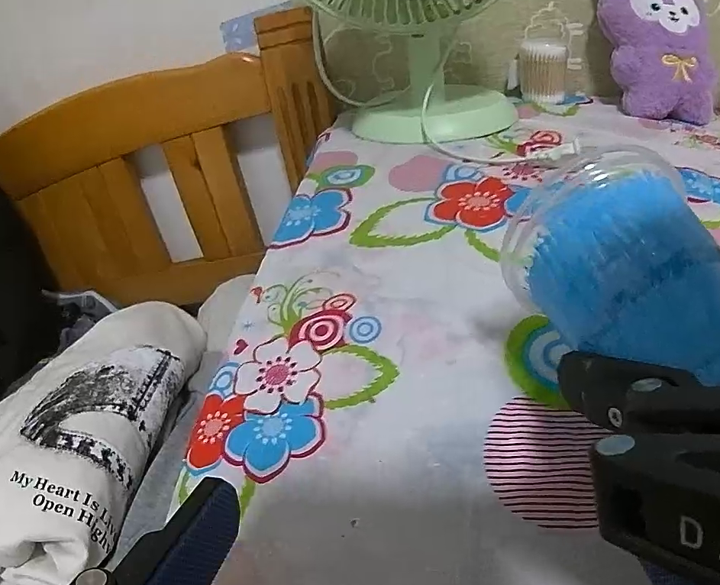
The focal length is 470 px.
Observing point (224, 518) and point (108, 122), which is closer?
point (224, 518)

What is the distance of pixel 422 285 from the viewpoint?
243 mm

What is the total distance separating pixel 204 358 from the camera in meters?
0.49

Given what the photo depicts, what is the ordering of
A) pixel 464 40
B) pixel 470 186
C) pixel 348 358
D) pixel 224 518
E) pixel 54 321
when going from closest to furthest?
1. pixel 224 518
2. pixel 348 358
3. pixel 470 186
4. pixel 464 40
5. pixel 54 321

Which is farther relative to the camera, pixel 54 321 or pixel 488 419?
pixel 54 321

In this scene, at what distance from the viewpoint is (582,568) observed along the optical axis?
113 millimetres

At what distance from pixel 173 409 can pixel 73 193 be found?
1.433 ft

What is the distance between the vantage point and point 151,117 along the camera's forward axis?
21.67 inches

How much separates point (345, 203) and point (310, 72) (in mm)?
256

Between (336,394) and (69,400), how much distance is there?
289 millimetres

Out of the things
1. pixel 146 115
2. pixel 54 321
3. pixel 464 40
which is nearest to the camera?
pixel 464 40

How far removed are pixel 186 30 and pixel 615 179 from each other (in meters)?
0.58

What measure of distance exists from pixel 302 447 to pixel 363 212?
0.19 meters

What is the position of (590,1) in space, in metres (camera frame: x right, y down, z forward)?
(0.263, -0.373, 0.450)

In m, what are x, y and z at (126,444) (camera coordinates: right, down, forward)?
(-0.186, 0.110, 0.321)

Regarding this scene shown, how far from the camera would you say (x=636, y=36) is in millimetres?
400

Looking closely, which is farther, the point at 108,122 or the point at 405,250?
the point at 108,122

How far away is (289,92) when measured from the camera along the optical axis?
521 mm

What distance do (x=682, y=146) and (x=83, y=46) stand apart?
29.40 inches

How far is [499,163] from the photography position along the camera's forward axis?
1.165 feet

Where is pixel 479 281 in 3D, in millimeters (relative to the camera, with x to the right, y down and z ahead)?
(61, -6, 237)

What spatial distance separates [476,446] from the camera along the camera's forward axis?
159mm

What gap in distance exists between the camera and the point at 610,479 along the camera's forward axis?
0.213 ft
